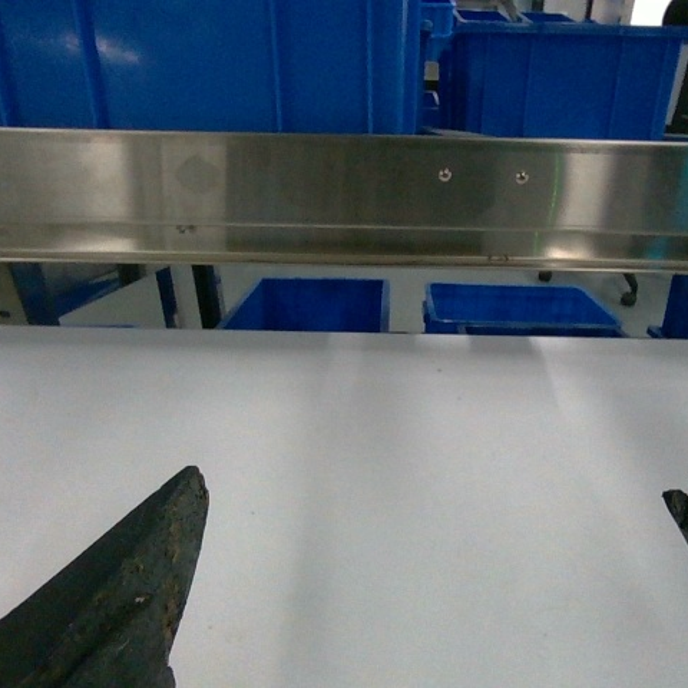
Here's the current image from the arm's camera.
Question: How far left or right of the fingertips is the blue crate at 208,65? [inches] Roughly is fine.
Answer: Left: 6in.

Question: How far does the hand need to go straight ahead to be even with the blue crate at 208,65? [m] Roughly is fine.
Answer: Around 0.38m.

